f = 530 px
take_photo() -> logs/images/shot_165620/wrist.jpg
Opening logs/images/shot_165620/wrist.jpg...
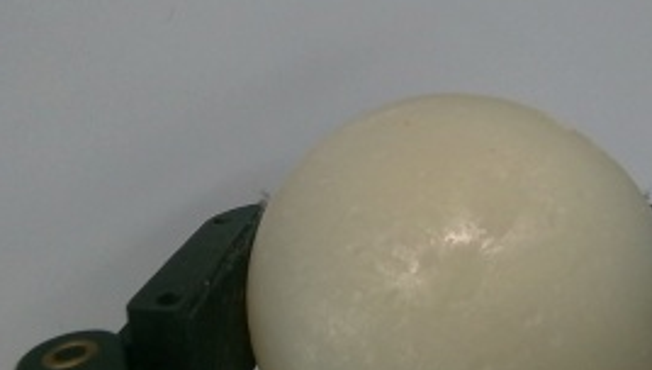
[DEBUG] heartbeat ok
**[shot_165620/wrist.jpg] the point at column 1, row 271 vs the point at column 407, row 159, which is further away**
Between the point at column 407, row 159 and the point at column 1, row 271, the one that lies farther from the camera is the point at column 1, row 271.

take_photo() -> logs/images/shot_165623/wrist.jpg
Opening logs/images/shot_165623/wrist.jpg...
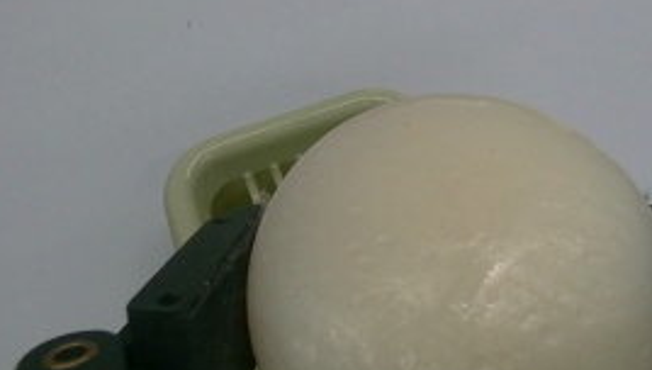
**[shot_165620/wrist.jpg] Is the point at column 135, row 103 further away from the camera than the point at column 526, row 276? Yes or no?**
yes

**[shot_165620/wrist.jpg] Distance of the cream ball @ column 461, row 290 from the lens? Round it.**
The cream ball @ column 461, row 290 sits 7 cm from the camera.

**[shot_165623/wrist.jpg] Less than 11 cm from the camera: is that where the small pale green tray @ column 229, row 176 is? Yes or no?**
no

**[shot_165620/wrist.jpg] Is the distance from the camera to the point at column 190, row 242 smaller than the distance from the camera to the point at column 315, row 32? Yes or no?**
yes

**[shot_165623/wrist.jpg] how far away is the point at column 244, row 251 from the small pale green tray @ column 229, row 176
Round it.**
distance from the small pale green tray @ column 229, row 176 to the point at column 244, row 251 is roughly 9 cm

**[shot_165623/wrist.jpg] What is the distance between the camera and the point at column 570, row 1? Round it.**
The camera sees the point at column 570, row 1 at a depth of 24 cm.

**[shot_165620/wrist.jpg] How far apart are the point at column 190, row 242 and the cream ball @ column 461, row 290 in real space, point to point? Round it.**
The point at column 190, row 242 and the cream ball @ column 461, row 290 are 4 cm apart.

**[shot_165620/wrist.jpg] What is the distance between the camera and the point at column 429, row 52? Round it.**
Seen from the camera, the point at column 429, row 52 lies at a depth of 19 cm.

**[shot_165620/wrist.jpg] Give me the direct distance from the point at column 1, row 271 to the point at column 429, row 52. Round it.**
The actual distance between the point at column 1, row 271 and the point at column 429, row 52 is close to 15 cm.

